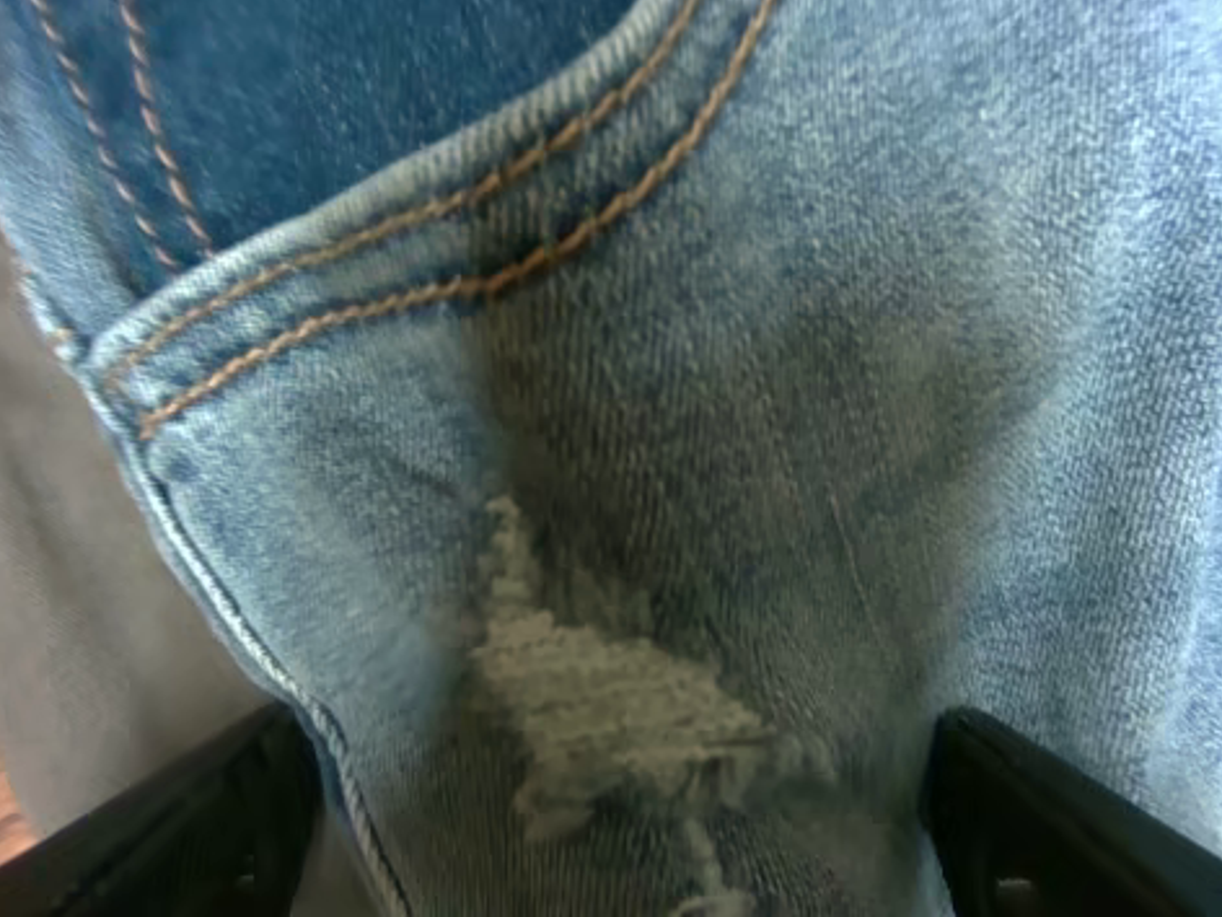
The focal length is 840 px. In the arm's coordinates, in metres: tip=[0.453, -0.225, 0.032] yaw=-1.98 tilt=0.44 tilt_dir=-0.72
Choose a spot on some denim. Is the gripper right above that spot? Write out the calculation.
Denim: pixel (837, 389)
Where the gripper would land: (617, 755)
Error right in the picture ~ 0.025 m
Error up in the picture ~ 0.041 m
Picture right, in the arm's axes = (cos(yaw), sin(yaw)) = (cos(-1.98), sin(-1.98)) = (-0.398, -0.917)
Picture up, in the arm's axes = (-sin(yaw), cos(yaw)) = (0.917, -0.398)
Move = error right * picture right + error up * picture up = 0.025 * (-0.398, -0.917) + 0.041 * (0.917, -0.398) = (0.028, -0.039) m
Goal = tip + move = (0.453, -0.225) + (0.028, -0.039) = (0.481, -0.264) m
Length of the move = sqrt(0.028**2 + (-0.039)**2) = 0.048 m
Lined up (within 0.02 m)? 0.048 >= 0.02, so no
